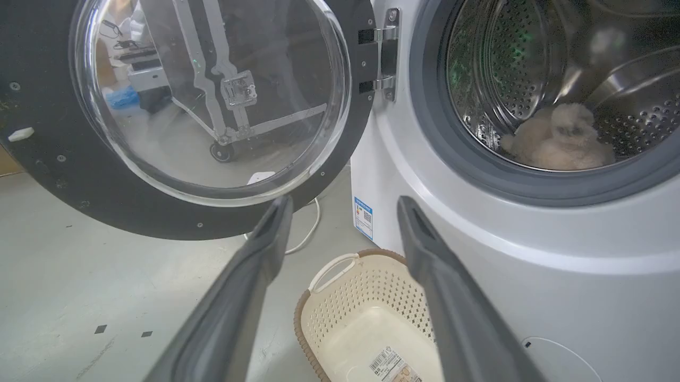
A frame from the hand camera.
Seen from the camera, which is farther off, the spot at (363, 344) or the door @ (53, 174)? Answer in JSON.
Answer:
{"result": "spot at (363, 344)"}
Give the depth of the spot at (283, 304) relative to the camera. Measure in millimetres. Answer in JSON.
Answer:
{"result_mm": 600}
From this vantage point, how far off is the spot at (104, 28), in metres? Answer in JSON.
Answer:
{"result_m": 0.251}
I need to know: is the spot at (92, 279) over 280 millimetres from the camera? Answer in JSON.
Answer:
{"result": true}
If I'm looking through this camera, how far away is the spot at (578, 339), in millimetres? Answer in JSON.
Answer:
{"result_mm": 336}
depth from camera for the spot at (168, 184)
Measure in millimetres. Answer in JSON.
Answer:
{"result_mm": 336}
